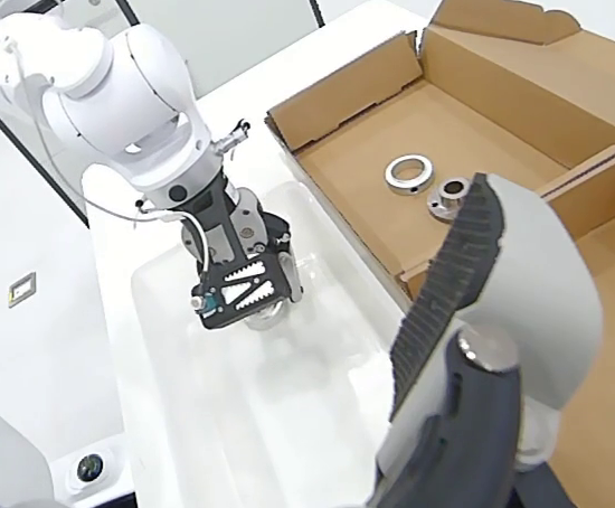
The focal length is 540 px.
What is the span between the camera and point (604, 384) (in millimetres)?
435

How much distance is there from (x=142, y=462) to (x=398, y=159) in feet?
1.356

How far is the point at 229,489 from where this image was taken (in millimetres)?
463

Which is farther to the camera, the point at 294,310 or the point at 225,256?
the point at 294,310

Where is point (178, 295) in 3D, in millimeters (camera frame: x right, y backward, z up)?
(-157, -616, -52)

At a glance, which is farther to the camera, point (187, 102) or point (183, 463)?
point (183, 463)

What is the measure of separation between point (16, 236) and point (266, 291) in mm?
1903

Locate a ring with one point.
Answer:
(409, 173)

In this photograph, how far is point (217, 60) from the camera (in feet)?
3.607

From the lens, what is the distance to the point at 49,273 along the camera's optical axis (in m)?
1.717

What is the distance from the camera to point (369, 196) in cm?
61.6

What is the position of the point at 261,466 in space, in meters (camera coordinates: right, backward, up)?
(-0.045, -0.469, -0.179)

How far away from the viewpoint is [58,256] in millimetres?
1756

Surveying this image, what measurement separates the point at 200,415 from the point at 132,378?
9.6 centimetres

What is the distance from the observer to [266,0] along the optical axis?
3.519 feet

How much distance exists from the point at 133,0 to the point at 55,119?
71.0cm

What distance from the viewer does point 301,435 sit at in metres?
0.475

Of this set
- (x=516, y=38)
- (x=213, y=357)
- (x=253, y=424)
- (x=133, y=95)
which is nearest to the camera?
(x=133, y=95)
